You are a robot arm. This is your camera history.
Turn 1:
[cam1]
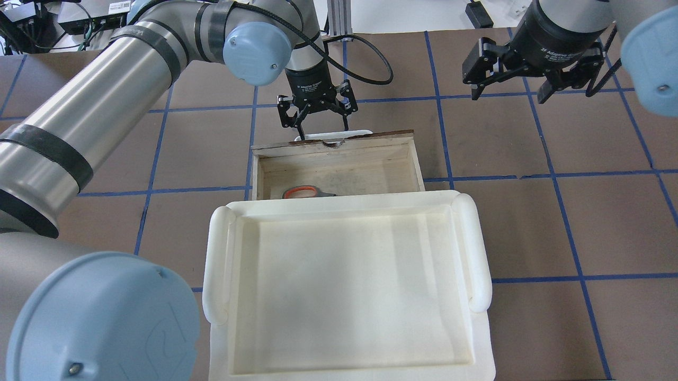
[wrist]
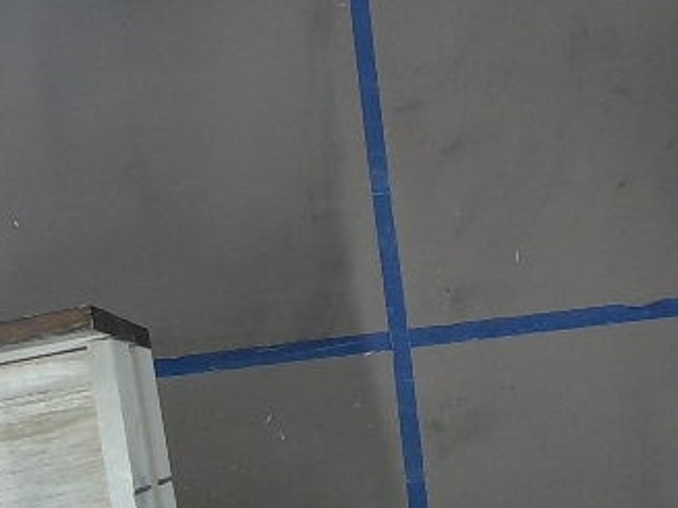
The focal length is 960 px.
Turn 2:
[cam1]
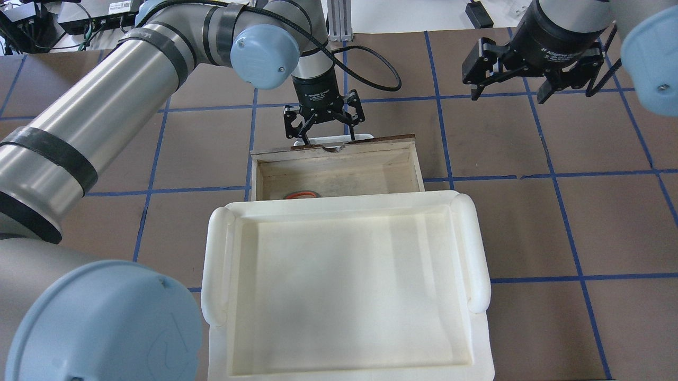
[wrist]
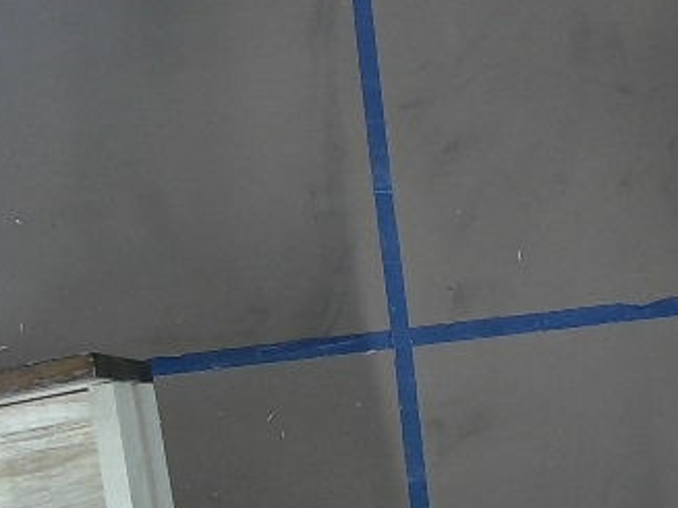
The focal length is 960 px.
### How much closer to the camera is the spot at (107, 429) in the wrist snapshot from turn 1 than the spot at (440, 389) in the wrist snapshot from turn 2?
148 mm.

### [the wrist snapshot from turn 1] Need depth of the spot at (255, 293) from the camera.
Roughly 499 mm.

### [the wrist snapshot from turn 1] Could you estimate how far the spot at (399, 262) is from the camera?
Roughly 498 mm.

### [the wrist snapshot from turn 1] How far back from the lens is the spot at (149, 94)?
Roughly 508 mm.

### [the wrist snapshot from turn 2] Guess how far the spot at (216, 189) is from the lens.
Roughly 504 mm.

